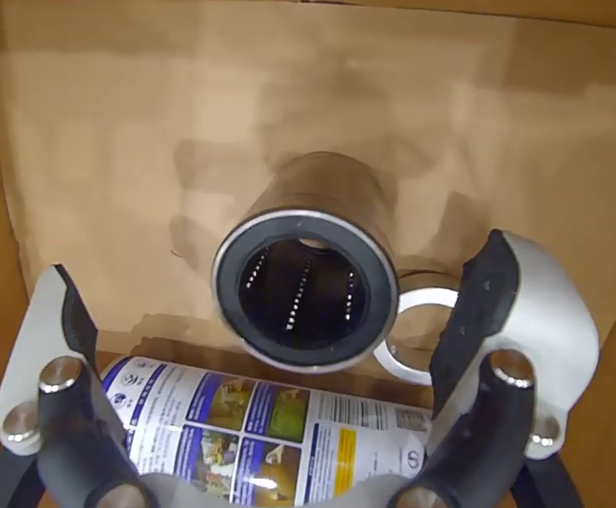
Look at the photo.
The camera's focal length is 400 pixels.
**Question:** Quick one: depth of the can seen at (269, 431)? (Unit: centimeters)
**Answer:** 15.6

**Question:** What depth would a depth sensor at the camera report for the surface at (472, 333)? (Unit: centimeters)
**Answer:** 8.7

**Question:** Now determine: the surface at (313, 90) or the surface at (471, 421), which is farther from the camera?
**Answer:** surface at (313, 90)

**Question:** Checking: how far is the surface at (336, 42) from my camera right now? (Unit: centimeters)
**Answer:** 13.8

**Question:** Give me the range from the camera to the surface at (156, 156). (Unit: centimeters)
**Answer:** 16.5

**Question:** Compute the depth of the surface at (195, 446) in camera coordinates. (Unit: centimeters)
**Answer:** 15.3

